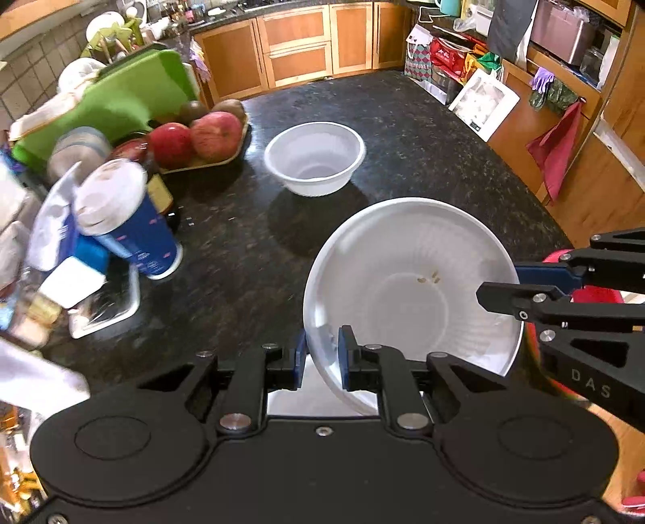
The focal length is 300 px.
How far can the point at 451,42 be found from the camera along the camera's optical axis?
1.54m

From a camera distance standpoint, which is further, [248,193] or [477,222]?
[248,193]

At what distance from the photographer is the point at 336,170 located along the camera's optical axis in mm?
433

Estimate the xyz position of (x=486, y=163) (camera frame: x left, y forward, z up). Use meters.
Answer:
(-0.267, 0.432, 0.167)

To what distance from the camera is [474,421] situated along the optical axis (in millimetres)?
55

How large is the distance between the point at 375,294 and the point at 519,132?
1.76 meters

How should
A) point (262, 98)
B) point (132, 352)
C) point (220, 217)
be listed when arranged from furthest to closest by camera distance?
point (262, 98)
point (220, 217)
point (132, 352)

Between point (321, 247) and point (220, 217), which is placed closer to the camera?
point (321, 247)

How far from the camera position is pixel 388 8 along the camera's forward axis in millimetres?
1908

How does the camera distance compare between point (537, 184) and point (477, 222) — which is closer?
point (477, 222)

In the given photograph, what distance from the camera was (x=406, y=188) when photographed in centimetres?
40.7

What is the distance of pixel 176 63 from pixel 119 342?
0.48 m

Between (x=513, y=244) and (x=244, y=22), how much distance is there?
2472 mm

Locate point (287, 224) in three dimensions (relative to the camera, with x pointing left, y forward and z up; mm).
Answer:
(50, 385, 50)

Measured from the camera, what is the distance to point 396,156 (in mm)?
441

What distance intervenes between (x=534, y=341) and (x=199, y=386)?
323 millimetres

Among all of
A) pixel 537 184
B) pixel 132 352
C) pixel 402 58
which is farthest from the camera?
pixel 402 58

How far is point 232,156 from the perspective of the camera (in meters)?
0.44

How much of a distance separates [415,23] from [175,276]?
2810 millimetres

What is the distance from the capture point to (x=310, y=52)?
216.7 cm

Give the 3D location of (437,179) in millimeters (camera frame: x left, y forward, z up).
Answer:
(-165, 414, 124)

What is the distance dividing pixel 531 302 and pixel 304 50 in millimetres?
2756

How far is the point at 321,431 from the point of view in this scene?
59 mm
